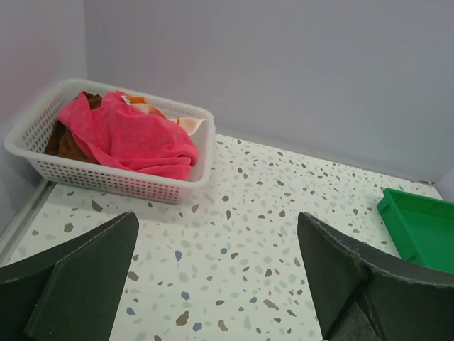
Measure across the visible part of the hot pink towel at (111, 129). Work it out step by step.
Real span ≈ 28.7 cm
Endpoints: (66, 105), (189, 171)
Span in the image = sqrt((189 - 66)^2 + (171 - 105)^2) = 140 px
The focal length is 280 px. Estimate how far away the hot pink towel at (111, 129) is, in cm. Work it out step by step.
Distance = focal length * real span / span in the image = 280 * 28.7 / 140 = 57.4 cm
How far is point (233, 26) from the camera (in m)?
0.642
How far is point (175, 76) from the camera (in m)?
0.723
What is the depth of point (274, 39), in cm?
66.1
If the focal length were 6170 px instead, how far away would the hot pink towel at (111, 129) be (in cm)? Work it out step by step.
Distance = focal length * real span / span in the image = 6170 * 28.7 / 140 = 1264.8 cm
